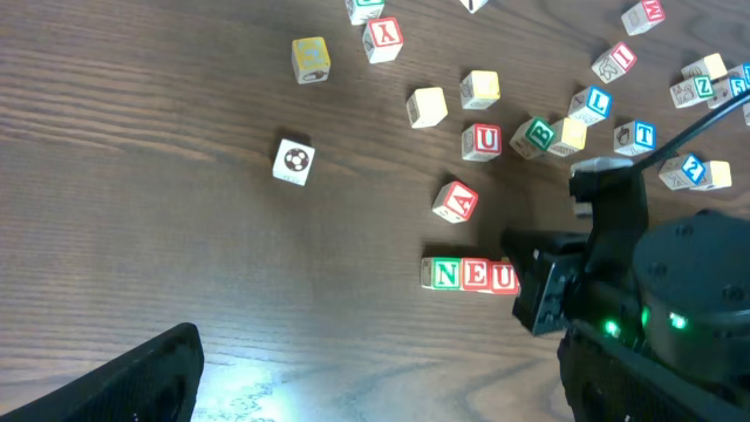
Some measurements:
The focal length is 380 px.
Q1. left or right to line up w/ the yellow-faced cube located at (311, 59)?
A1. The yellow-faced cube located at (311, 59)? left.

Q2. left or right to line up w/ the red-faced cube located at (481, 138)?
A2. The red-faced cube located at (481, 138)? right.

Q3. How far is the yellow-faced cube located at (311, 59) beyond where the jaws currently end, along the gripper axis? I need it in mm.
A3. 311 mm along the approach axis.

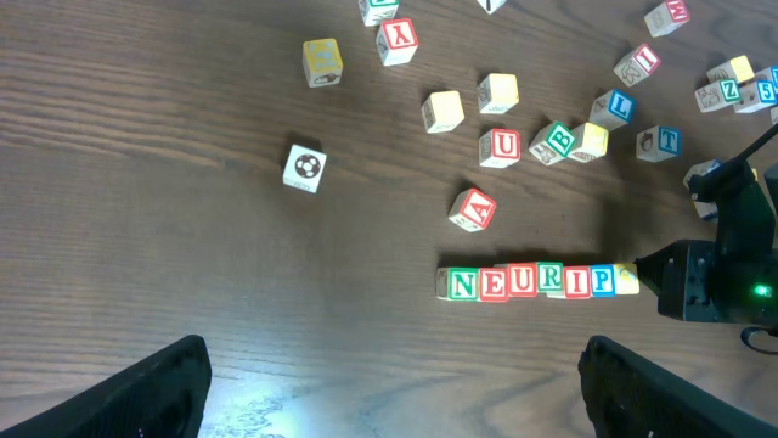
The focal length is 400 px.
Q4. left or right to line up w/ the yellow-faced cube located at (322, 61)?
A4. The yellow-faced cube located at (322, 61)? left.

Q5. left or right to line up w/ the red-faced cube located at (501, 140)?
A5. The red-faced cube located at (501, 140)? right.

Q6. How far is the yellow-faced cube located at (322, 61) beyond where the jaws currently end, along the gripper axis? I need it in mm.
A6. 311 mm along the approach axis.

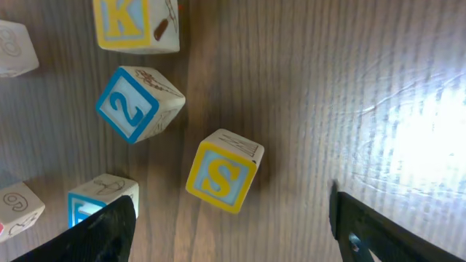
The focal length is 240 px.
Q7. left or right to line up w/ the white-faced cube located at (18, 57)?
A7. The white-faced cube located at (18, 57)? left.

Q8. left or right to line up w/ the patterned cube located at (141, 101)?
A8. The patterned cube located at (141, 101)? left.

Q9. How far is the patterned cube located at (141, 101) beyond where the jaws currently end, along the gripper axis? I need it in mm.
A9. 42 mm along the approach axis.

